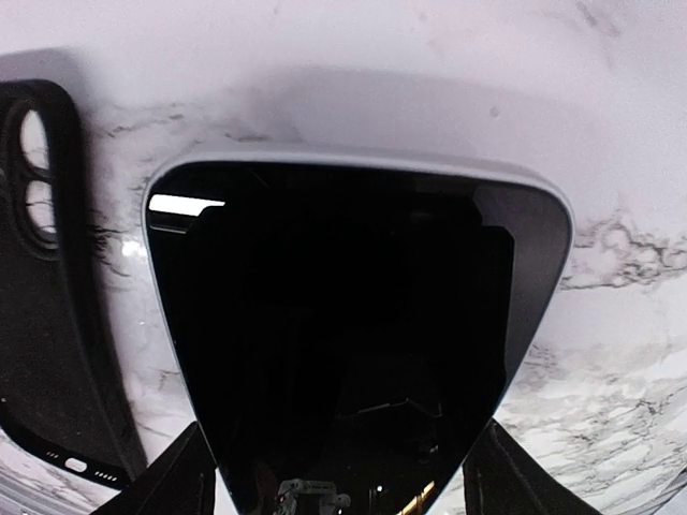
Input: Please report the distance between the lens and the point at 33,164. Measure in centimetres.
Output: 7.0cm
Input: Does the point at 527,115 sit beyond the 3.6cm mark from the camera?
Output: Yes
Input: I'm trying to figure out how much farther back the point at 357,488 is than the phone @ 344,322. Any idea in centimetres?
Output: 2.7cm
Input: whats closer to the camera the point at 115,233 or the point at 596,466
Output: The point at 115,233
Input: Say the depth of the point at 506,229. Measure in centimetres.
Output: 6.0cm
